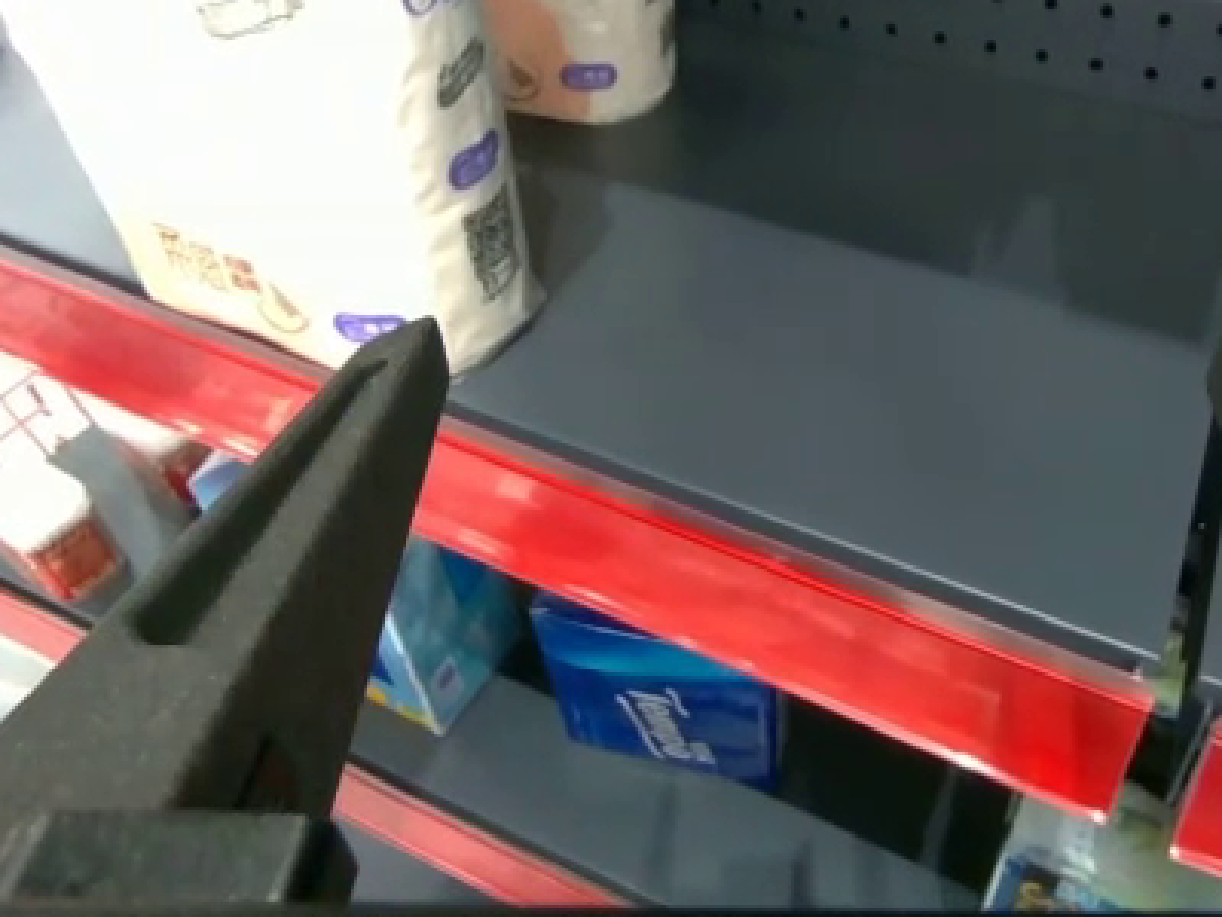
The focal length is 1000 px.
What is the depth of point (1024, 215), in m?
0.407
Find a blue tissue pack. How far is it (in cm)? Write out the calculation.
Location: (661, 707)
Edges: (544, 658), (778, 756)
Apparent size = √((778 - 544)² + (756 - 658)²) = 254 px
Real size ≈ 14.4 cm
Depth = focal length · real size / apparent size = 1000 · 14.4 / 254 = 56.7 cm
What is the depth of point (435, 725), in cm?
65.2
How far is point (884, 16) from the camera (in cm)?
49.4
